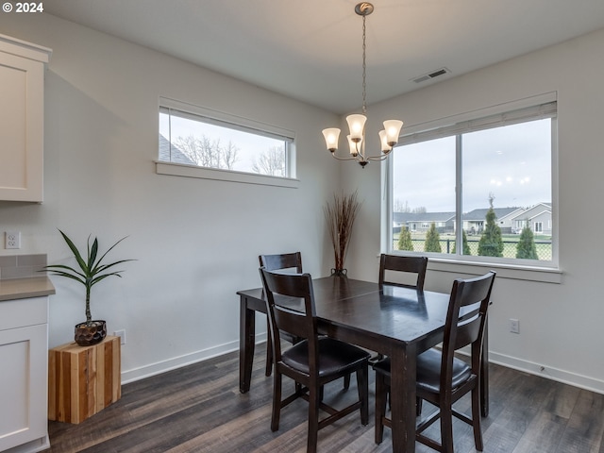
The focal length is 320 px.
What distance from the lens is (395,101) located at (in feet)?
12.1

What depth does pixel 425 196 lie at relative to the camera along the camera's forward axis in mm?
3572

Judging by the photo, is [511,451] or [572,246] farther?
[572,246]

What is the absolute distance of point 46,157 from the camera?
2219 mm

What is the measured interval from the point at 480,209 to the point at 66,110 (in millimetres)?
3567

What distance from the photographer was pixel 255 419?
2.05m

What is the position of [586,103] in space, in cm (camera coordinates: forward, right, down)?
(247, 217, -94)

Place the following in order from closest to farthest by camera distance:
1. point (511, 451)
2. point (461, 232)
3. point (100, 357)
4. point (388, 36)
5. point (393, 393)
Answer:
point (393, 393) → point (511, 451) → point (100, 357) → point (388, 36) → point (461, 232)

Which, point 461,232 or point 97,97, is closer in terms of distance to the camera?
point 97,97

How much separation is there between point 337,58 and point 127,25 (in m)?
1.66

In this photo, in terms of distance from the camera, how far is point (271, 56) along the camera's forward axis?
2.78 m

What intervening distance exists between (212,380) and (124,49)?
107 inches

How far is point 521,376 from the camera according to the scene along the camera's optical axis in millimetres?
2650

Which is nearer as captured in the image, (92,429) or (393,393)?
(393,393)

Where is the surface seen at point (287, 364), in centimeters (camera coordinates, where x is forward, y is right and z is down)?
(185, -8, 79)

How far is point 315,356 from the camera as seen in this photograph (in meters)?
1.66

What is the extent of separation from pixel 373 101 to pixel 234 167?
183cm

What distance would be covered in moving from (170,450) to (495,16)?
343 centimetres

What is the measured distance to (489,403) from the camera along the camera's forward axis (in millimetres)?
2223

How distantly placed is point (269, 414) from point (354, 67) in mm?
2924

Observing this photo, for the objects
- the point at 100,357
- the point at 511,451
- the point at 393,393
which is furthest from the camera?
the point at 100,357

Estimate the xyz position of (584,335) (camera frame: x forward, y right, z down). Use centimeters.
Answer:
(247, 216, 83)

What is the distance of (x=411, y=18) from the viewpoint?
2.29 meters
